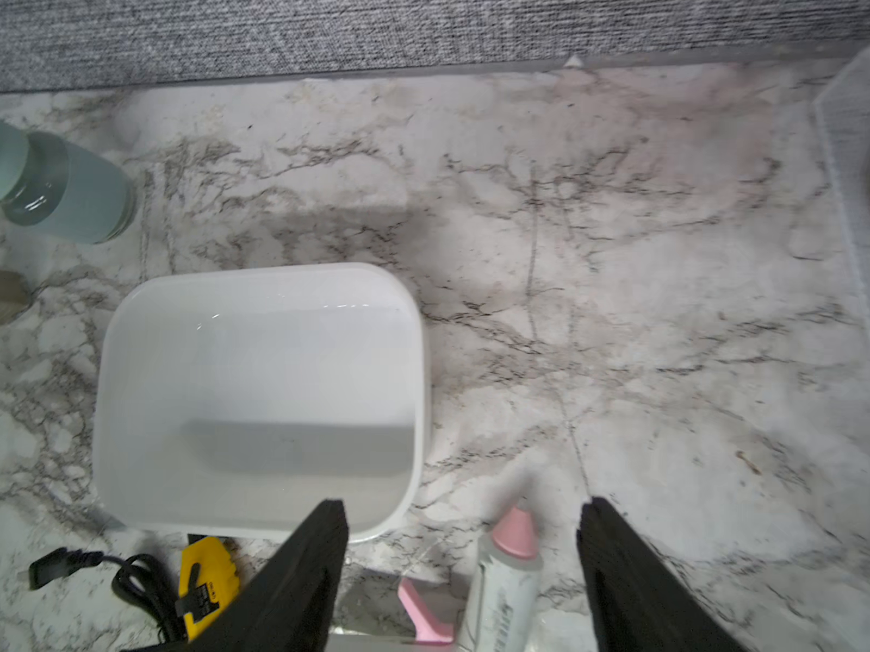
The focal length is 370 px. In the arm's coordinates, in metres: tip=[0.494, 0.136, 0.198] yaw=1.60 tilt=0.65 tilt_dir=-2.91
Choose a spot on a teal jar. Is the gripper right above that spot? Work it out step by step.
Teal jar: at (57, 188)
Going straight down, the gripper lands at: (502, 434)
Gap right in the picture ≈ -0.362 m
Gap up in the picture ≈ 0.181 m
Picture right, in the arm's axes = (cos(yaw), sin(yaw)) = (cos(1.60), sin(1.60)) = (-0.029, 1.000)
Picture up, in the arm's axes = (-sin(yaw), cos(yaw)) = (-1.000, -0.029)
Move = gap right * picture right + gap up * picture up = -0.362 * (-0.029, 1.000) + 0.181 * (-1.000, -0.029) = (-0.171, -0.367) m
Target = tip + move = (0.494, 0.136) + (-0.171, -0.367) = (0.323, -0.231) m
Distance to move = sqrt((-0.171)^2 + (-0.367)^2) = 0.405 m
Lined up (within 0.02 m)? 0.405 >= 0.02, so no
